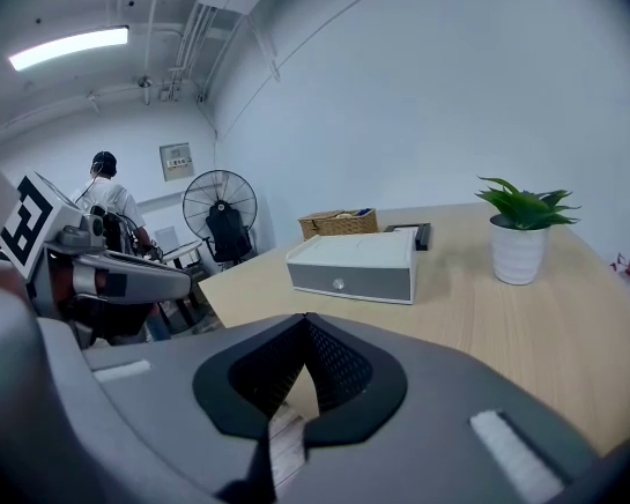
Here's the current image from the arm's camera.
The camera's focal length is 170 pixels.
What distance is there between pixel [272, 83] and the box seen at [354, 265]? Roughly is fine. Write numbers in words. One hundred seventy-eight centimetres
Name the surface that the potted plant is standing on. A light wood-look table
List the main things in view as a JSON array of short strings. ["potted plant", "white and grey box", "woven basket", "table", "large fan", "person", "gripper", "ceiling light"]
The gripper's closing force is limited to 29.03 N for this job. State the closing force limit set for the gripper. The gripper's closing force is limited to 29.03 N.
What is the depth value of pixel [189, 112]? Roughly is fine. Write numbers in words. One hundred eighty-six centimetres
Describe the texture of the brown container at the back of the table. Woven, like wicker
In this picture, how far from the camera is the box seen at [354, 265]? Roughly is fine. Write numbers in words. Twenty-eight centimetres
